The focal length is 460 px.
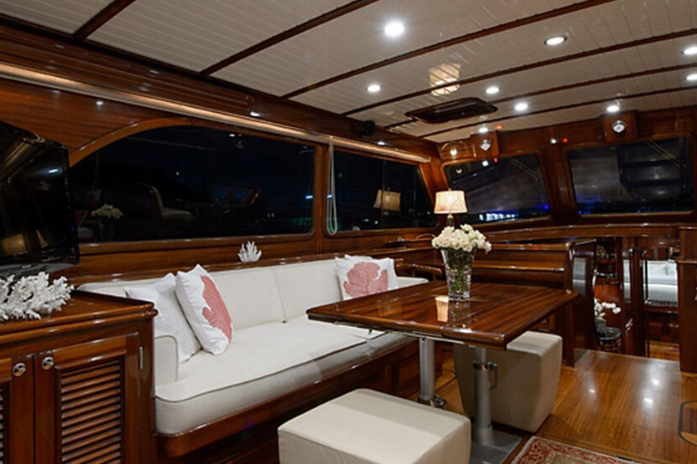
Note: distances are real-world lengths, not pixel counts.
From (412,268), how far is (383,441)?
3035 millimetres

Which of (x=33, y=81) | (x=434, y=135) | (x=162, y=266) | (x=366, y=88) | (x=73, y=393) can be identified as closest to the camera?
(x=73, y=393)

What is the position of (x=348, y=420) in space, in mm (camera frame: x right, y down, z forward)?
(-3, 712, 1750)

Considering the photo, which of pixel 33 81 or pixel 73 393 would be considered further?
pixel 33 81

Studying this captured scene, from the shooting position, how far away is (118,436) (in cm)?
166

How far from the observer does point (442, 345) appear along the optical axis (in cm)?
392

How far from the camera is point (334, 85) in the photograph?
3.71 metres

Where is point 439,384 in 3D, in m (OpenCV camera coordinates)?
(0.68, 1.16, 3.55)

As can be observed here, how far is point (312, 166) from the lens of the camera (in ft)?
15.1

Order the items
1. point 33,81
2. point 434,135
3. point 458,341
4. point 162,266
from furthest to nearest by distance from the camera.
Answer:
point 434,135 > point 162,266 > point 33,81 > point 458,341

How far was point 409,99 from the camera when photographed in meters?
4.21

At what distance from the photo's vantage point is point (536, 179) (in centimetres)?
617

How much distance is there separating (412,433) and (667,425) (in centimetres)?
211

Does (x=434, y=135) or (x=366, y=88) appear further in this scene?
(x=434, y=135)

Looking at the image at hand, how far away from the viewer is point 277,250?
4.11m

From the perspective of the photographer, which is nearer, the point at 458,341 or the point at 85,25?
the point at 458,341

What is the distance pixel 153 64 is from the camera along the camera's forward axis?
119 inches

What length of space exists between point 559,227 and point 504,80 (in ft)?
9.82

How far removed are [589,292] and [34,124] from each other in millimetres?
4538

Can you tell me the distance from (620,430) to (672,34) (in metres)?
2.40

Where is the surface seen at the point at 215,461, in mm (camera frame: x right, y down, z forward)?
(-596, 1018, 2013)

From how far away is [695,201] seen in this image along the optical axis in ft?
17.5

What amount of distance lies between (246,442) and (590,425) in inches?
81.1
